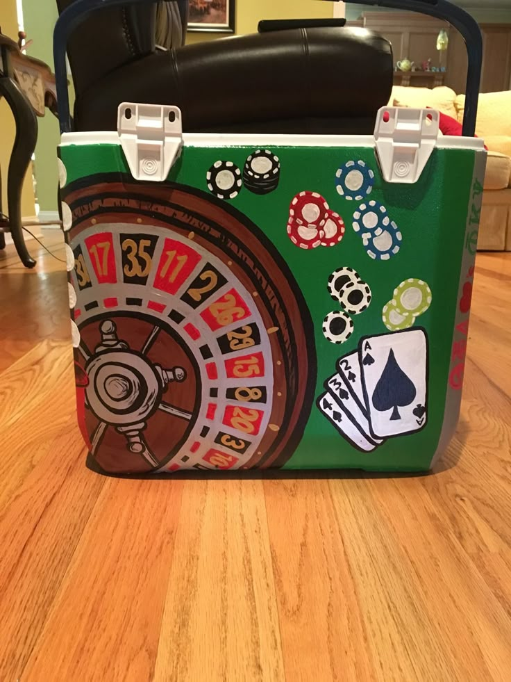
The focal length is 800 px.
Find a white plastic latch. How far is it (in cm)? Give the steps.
Pixel: (150, 138)
Edge pixels: (144, 104), (157, 181)
Size in the image = sqrt((157 - 144)^2 + (181 - 104)^2) = 78 px
True size ≈ 7.2 cm
Distance = focal length * true size / size in the image = 800 * 7.2 / 78 = 73.8 cm
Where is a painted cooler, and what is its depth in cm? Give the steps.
Pixel: (267, 295)
Edge pixels: (69, 298), (468, 291)
Size in the image = sqrt((468 - 69)^2 + (298 - 291)^2) = 399 px
True size ≈ 39.0 cm
Distance = focal length * true size / size in the image = 800 * 39.0 / 399 = 78.2 cm
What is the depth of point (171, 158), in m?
0.735
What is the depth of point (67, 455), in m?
0.885
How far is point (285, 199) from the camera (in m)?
0.755
